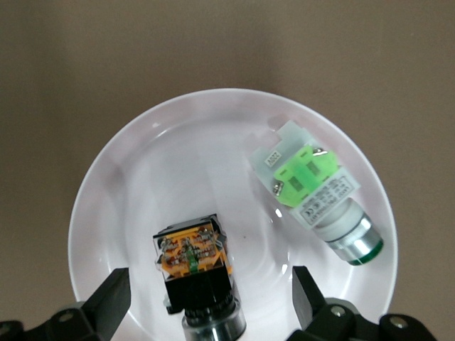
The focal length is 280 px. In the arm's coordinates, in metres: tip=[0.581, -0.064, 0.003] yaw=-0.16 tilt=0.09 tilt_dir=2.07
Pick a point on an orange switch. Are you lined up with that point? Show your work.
Orange switch: at (193, 265)
Going straight down, the gripper lands at: (211, 271)
Error right in the image ≈ -0.007 m
Error up in the image ≈ 0.012 m
Image right, in the arm's axes = (cos(yaw), sin(yaw)) = (cos(-0.16), sin(-0.16)) = (0.987, -0.159)
Image up, in the arm's axes = (-sin(yaw), cos(yaw)) = (0.159, 0.987)
Move = error right * image right + error up * image up = -0.007 * (0.987, -0.159) + 0.012 * (0.159, 0.987) = (-0.005, 0.013) m
Target = tip + move = (0.581, -0.064) + (-0.005, 0.013) = (0.576, -0.051) m
Distance to move = sqrt((-0.005)^2 + 0.013^2) = 0.014 m
Lined up (within 0.02 m)? 0.014 < 0.02, so yes
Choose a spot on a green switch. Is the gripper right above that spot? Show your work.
Green switch: at (316, 194)
Going straight down, the gripper lands at: (211, 271)
Error right in the image ≈ 0.057 m
Error up in the image ≈ 0.049 m
Image right, in the arm's axes = (cos(yaw), sin(yaw)) = (cos(-0.16), sin(-0.16)) = (0.987, -0.159)
Image up, in the arm's axes = (-sin(yaw), cos(yaw)) = (0.159, 0.987)
Move = error right * image right + error up * image up = 0.057 * (0.987, -0.159) + 0.049 * (0.159, 0.987) = (0.064, 0.039) m
Target = tip + move = (0.581, -0.064) + (0.064, 0.039) = (0.645, -0.025) m
Distance to move = sqrt(0.064^2 + 0.039^2) = 0.075 m
Lined up (within 0.02 m)? 0.075 >= 0.02, so no
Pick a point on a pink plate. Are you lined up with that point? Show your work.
Pink plate: at (129, 157)
Going straight down, the gripper lands at: (211, 271)
Error right in the image ≈ -0.048 m
Error up in the image ≈ 0.069 m
Image right, in the arm's axes = (cos(yaw), sin(yaw)) = (cos(-0.16), sin(-0.16)) = (0.987, -0.159)
Image up, in the arm's axes = (-sin(yaw), cos(yaw)) = (0.159, 0.987)
Move = error right * image right + error up * image up = -0.048 * (0.987, -0.159) + 0.069 * (0.159, 0.987) = (-0.036, 0.076) m
Target = tip + move = (0.581, -0.064) + (-0.036, 0.076) = (0.545, 0.012) m
Distance to move = sqrt((-0.036)^2 + 0.076^2) = 0.084 m
Lined up (within 0.02 m)? 0.084 >= 0.02, so no
